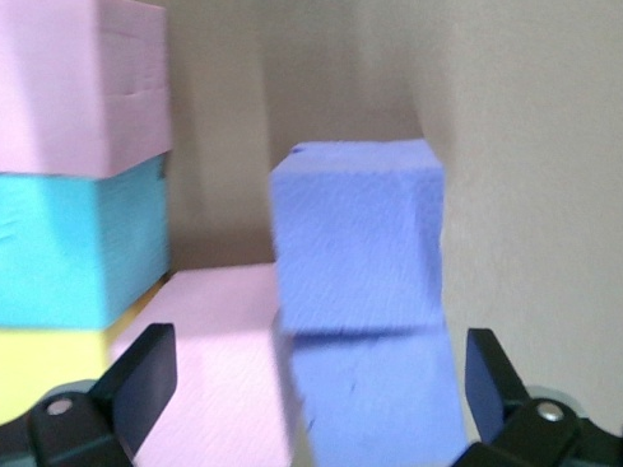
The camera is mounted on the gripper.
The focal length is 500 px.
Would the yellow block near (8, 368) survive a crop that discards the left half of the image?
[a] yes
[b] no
b
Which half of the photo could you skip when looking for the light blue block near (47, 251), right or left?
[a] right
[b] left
a
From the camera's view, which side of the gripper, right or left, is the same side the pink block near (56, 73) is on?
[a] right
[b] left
b
